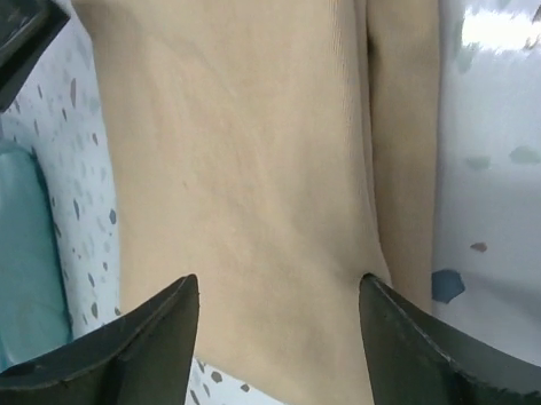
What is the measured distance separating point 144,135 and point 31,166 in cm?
29.7

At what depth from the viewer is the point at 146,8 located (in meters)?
0.220

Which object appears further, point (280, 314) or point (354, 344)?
point (280, 314)

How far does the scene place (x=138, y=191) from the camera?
0.972 ft

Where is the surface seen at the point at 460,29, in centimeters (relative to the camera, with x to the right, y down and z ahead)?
(5.8, -5.3, 14.0)

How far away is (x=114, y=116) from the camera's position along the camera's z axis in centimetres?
29.1

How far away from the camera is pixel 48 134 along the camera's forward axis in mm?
465

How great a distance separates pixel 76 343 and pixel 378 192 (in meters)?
0.111

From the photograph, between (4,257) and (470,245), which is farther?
(4,257)

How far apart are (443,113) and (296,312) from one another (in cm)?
10.4

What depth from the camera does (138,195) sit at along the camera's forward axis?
0.298 metres

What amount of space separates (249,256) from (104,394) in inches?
5.99

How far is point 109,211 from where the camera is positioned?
1.255ft

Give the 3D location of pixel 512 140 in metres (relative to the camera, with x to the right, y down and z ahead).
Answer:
(0.072, -0.019, 0.133)

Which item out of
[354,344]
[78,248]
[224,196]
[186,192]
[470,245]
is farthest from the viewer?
[78,248]

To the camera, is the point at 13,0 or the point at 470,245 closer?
the point at 470,245

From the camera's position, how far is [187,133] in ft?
0.786

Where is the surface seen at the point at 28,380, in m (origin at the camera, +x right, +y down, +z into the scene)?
(-0.033, 0.025, 0.061)

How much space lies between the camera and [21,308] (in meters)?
0.493

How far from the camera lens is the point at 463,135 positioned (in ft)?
0.475

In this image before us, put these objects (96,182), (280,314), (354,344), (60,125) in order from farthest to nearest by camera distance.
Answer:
(60,125) > (96,182) > (280,314) > (354,344)

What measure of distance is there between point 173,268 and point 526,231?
0.206 metres

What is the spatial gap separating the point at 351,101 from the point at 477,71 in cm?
3.9
